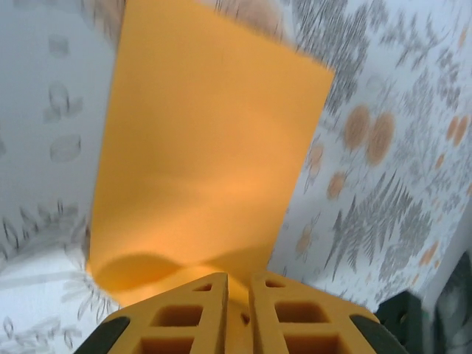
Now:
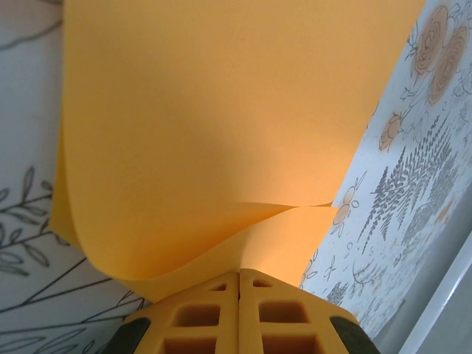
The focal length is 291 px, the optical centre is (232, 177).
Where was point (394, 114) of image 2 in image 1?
[336, 174]
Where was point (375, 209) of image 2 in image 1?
[336, 243]
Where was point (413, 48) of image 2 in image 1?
[341, 133]
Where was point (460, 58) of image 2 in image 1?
[392, 133]
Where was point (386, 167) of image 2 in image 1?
[340, 211]
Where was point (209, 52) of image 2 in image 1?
[205, 153]
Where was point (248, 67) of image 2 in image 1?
[225, 158]
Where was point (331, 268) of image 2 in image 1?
hidden
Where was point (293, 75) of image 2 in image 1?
[252, 158]
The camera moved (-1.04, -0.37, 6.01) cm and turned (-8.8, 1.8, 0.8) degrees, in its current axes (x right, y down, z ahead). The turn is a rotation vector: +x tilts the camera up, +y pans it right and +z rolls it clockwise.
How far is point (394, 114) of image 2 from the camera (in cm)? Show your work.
Match in image 1: (336, 174)
Lens distortion: small
Without the rotation = (336, 174) rotated by (8.8, -1.8, -0.8) degrees = (327, 128)
Shift in x = 327 − 394 = -67 px
Pixels from centre = 327 − 232 = 95 px
Depth = (focal length × move right − pixels from centre × move ahead) ÷ shift = (291 × (-1.04) − 95 × 6.01) ÷ (-67) = (-302.64 − 570.95) ÷ (-67) = -873.59 ÷ (-67) = 13.0 cm
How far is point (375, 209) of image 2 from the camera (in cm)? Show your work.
Match in image 1: (336, 243)
Lens distortion: small
Without the rotation = (336, 243) rotated by (8.8, -1.8, -0.8) degrees = (324, 195)
Shift in x = 324 − 375 = -51 px
Pixels from centre = 324 − 232 = 92 px
Depth = (focal length × move right − pixels from centre × move ahead) ÷ shift = (291 × (-1.04) − 92 × 6.01) ÷ (-51) = (-302.64 − 552.92) ÷ (-51) = -855.56 ÷ (-51) = 16.8 cm
